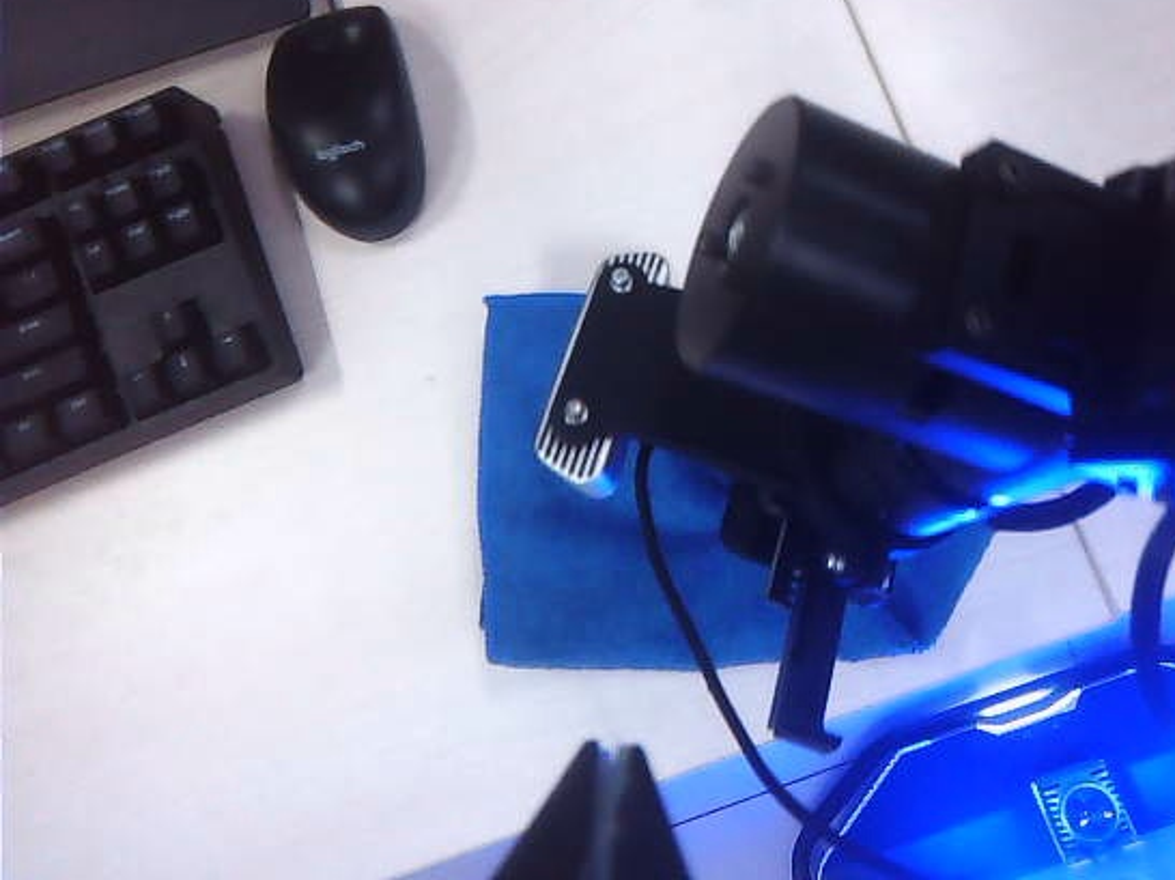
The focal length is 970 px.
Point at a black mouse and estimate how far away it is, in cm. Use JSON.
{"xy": [347, 115], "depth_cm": 41.2}
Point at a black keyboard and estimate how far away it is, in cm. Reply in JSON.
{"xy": [106, 276], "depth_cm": 40.6}
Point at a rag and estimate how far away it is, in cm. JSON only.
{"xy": [560, 560], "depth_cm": 38.6}
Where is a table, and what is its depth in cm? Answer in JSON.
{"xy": [259, 603], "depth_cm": 40.6}
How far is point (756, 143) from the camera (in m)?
0.211
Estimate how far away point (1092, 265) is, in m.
0.184
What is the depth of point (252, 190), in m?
0.445
